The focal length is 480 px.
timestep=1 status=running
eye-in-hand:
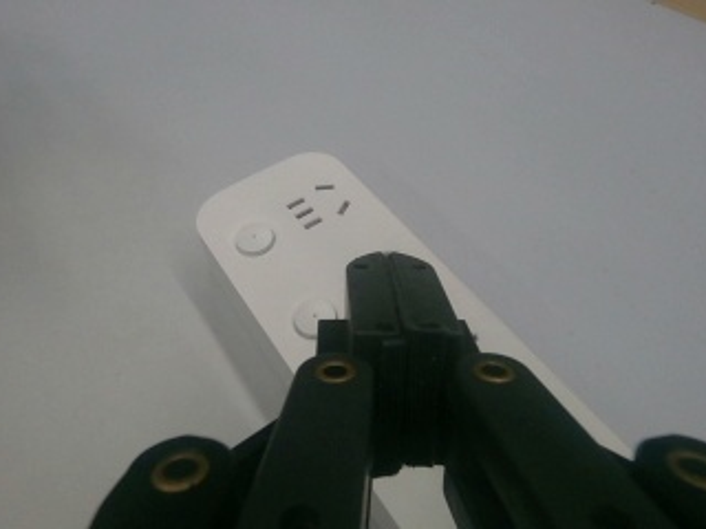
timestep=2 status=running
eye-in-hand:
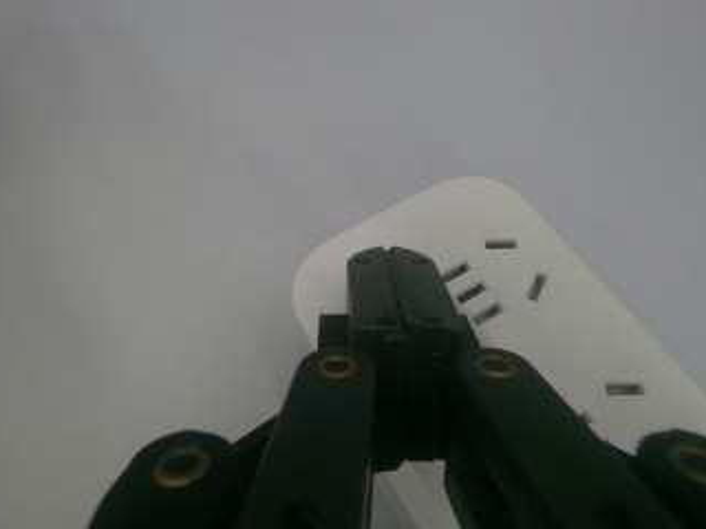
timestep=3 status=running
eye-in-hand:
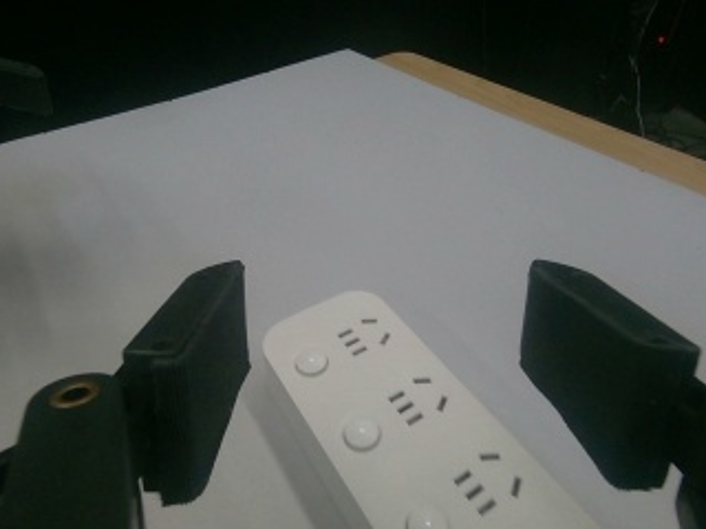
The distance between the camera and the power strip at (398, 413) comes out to 0.202 m.
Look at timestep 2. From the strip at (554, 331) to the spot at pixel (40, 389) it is 0.142 m.
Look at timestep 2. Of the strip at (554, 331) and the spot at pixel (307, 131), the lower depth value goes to the strip at (554, 331).
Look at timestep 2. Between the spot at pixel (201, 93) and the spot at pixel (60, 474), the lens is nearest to the spot at pixel (60, 474).
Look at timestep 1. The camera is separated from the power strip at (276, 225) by 0.186 m.
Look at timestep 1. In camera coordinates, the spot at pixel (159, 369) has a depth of 0.185 m.
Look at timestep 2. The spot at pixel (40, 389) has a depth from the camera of 0.137 m.
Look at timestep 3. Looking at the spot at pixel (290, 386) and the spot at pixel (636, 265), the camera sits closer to the spot at pixel (290, 386).
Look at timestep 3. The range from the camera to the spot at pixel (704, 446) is 0.066 m.
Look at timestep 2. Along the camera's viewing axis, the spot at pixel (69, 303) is 0.150 m out.
